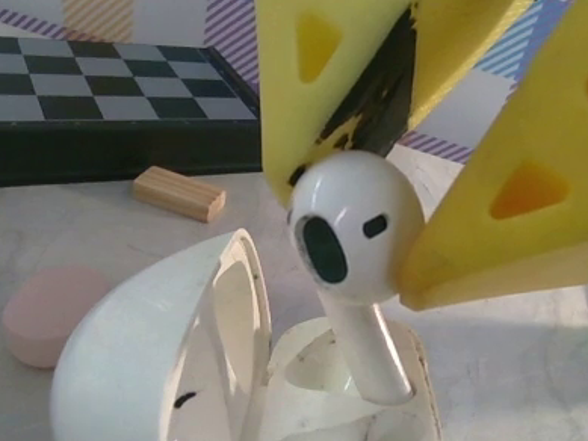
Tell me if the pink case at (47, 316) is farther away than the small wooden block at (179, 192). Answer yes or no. no
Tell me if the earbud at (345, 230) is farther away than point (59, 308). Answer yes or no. no
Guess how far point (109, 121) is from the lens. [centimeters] about 45.1 cm
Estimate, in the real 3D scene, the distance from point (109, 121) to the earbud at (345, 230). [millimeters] about 427 mm
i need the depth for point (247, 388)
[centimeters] about 7.3 cm
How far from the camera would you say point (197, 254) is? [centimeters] about 7.2 cm
